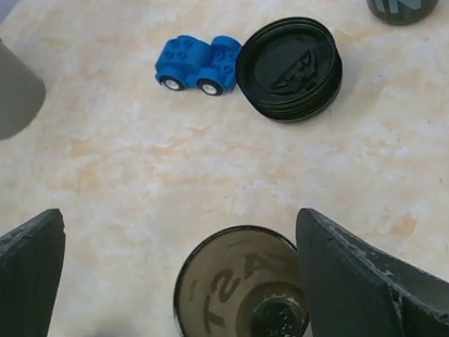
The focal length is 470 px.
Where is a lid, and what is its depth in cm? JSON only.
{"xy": [289, 64], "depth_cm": 43.1}
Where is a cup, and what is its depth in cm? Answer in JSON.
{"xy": [238, 292], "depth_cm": 34.1}
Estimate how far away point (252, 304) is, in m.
0.357
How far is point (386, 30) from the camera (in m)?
0.456
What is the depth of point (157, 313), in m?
0.402
